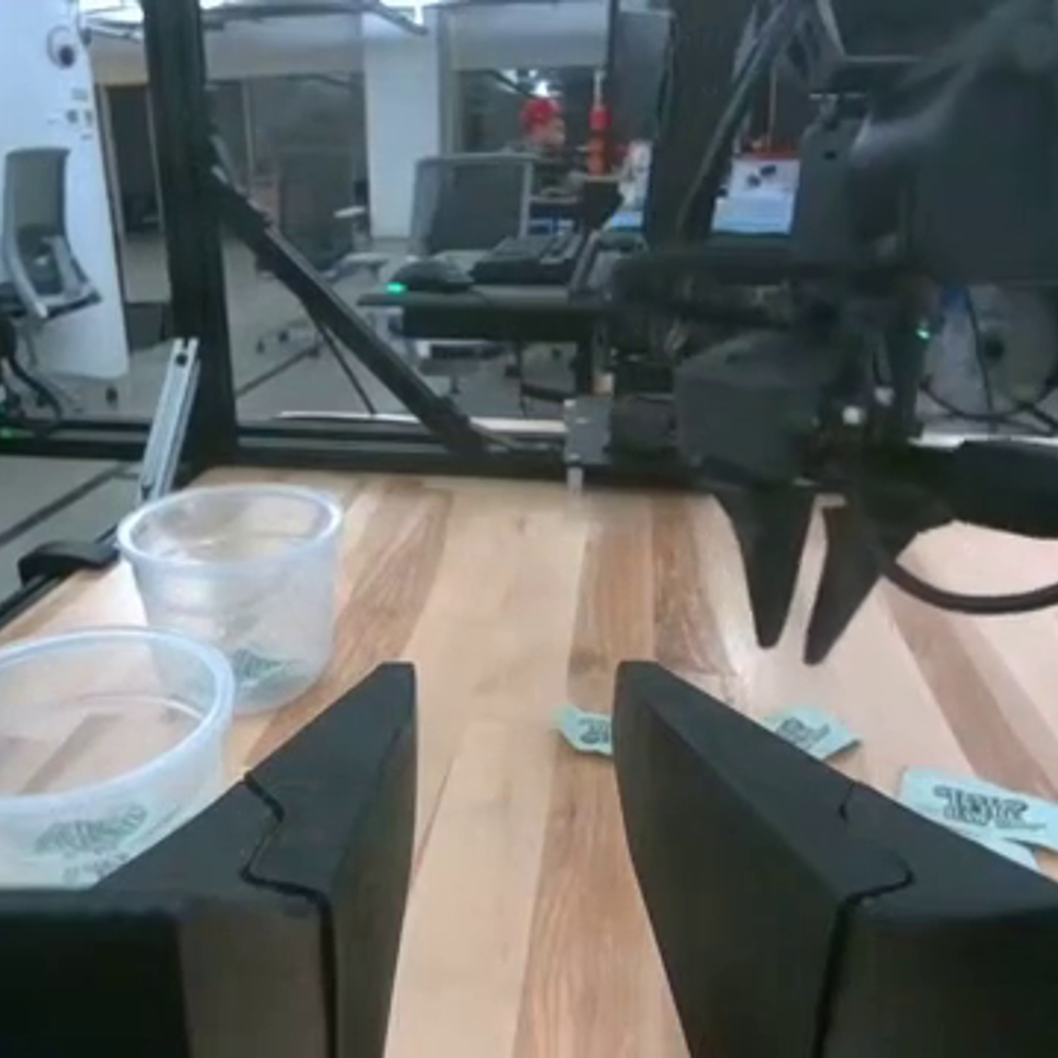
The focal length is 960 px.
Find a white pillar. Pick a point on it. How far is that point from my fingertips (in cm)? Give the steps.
Where the fingertips would meet: at (517, 695), depth ≈ 10.9 cm
White pillar: at (407, 60), depth ≈ 381.5 cm
Forward = object depth − fingertip depth = 381.5 − 10.9 = 370.6 cm
Right of the fingertips ≈ -8.2 cm
Down from the fingertips ≈ -191.8 cm
Distance = √(forward² + right² + down²) = √(370.6² + (-8.2)² + (-191.8)²) = 417.4 cm
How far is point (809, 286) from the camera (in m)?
0.36
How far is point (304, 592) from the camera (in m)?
0.44
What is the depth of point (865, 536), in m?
0.35
